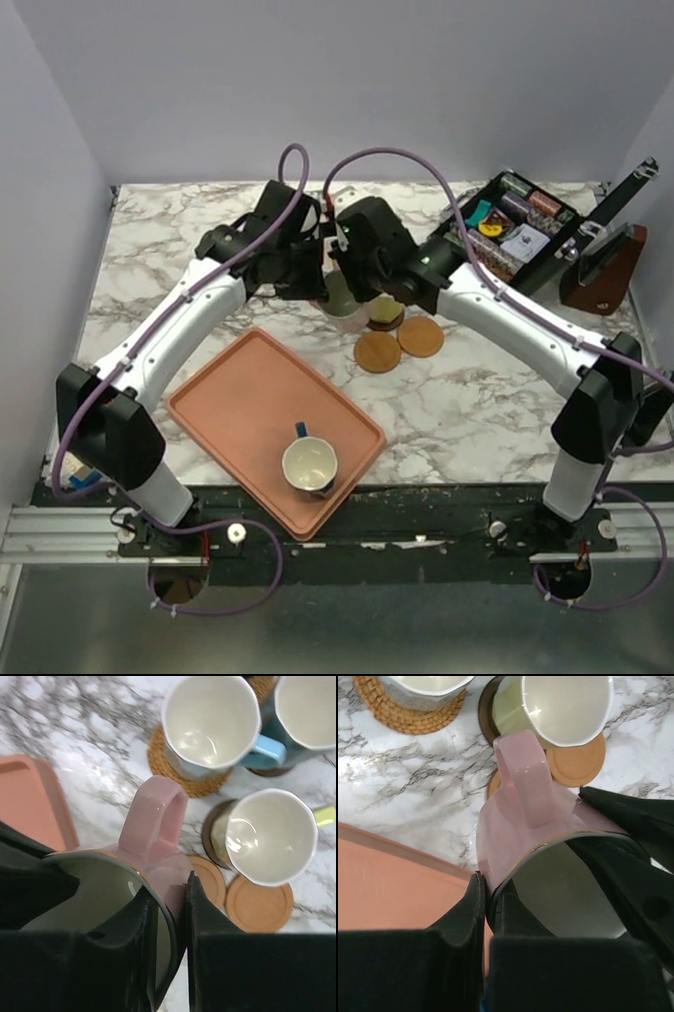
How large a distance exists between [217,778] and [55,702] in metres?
0.215

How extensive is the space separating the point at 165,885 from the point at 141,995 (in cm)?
5.3

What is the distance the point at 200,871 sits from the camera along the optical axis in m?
0.344

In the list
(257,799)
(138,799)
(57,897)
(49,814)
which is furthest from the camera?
(49,814)

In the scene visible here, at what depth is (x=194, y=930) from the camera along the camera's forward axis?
0.077 m

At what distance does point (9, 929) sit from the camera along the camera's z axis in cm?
12.3

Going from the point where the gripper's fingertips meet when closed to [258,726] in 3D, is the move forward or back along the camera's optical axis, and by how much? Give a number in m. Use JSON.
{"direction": "forward", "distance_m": 0.075}

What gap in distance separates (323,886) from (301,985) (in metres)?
0.378

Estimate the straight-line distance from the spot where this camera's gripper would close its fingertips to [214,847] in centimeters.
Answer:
19.0

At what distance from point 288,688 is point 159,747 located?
0.515ft

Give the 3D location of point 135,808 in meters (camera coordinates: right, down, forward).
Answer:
(-0.014, -0.015, 0.119)

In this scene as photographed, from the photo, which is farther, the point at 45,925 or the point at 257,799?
the point at 257,799

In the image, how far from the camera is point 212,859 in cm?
34.3

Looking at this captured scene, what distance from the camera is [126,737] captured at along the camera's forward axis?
34.1cm

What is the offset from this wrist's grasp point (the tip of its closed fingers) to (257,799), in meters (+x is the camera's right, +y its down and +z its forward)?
(0.078, -0.061, 0.094)

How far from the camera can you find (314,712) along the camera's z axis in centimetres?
24.9

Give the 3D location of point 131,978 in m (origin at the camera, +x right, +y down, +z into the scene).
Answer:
(-0.008, 0.031, 0.064)

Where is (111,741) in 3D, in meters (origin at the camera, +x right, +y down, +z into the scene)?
(-0.069, -0.125, 0.341)

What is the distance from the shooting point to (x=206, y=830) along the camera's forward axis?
0.342 metres

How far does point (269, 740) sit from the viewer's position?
23.6 centimetres

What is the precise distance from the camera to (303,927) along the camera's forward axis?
355 mm

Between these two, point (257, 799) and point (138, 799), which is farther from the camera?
point (257, 799)

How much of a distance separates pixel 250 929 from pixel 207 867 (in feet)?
0.322

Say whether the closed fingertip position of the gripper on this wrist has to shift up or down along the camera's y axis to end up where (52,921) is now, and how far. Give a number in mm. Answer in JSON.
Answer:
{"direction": "down", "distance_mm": 21}

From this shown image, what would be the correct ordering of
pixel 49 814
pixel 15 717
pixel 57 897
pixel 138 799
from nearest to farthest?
pixel 138 799
pixel 57 897
pixel 49 814
pixel 15 717

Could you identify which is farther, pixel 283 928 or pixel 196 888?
pixel 283 928

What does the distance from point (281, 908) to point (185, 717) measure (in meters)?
0.258
